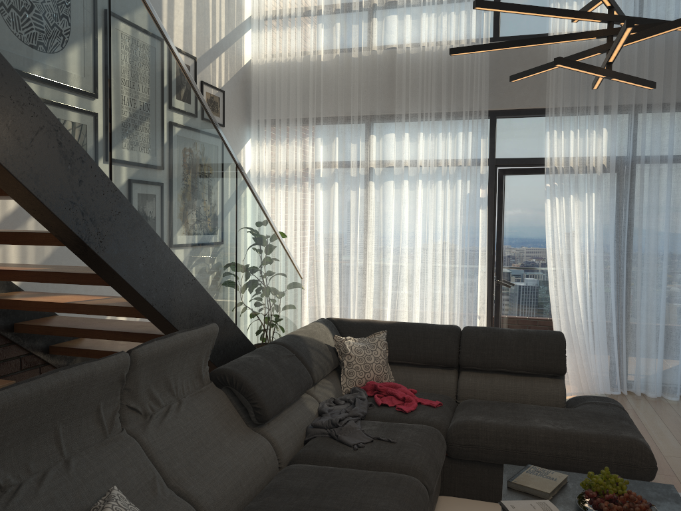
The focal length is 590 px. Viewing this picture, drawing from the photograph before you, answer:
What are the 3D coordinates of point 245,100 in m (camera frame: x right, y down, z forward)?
(-0.95, -1.55, 5.89)

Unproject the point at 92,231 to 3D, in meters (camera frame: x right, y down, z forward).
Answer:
(-0.87, -0.09, 2.08)

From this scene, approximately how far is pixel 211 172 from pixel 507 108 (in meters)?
3.35

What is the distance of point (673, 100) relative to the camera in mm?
4809

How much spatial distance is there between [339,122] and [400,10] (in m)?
1.14

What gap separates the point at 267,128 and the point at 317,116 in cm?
51

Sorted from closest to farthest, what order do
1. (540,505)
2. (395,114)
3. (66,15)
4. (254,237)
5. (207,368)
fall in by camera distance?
(66,15) < (540,505) < (207,368) < (254,237) < (395,114)

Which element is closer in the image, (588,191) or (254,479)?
(254,479)

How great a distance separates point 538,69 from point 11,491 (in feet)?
7.90

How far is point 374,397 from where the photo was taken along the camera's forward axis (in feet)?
11.2

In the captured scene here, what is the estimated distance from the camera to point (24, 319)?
10.8 ft

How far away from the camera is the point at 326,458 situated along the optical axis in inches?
104

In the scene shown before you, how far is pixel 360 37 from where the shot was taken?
222 inches

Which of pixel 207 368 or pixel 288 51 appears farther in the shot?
pixel 288 51

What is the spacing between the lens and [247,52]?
591 cm

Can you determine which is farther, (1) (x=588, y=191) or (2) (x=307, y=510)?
(1) (x=588, y=191)

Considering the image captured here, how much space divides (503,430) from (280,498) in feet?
4.35

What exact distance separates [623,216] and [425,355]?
2.35 metres

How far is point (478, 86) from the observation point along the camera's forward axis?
206 inches

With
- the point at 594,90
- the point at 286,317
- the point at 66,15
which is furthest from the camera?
the point at 594,90

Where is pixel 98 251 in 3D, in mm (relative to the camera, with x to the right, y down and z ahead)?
(-867, -15, 2114)

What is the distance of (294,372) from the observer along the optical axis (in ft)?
10.2

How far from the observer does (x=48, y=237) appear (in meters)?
2.21
